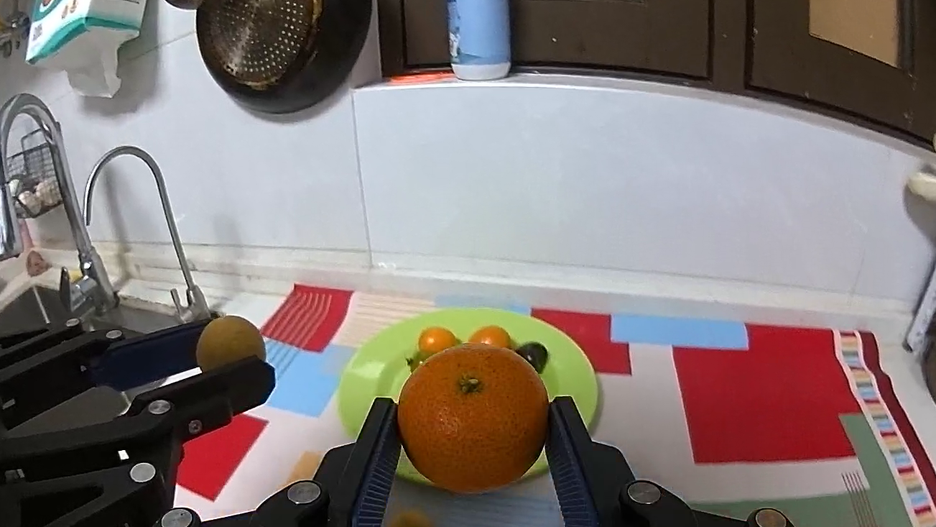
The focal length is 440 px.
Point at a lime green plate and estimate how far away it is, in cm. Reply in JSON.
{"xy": [376, 371], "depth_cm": 38.8}
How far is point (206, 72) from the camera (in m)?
0.42
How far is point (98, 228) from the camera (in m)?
0.60
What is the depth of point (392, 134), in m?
0.42
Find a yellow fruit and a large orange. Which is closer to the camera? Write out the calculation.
Yellow fruit: pixel (228, 338), depth ~ 14.3 cm
Large orange: pixel (472, 410), depth ~ 10.3 cm
Compare the depths: 10.3 < 14.3
Closer: large orange
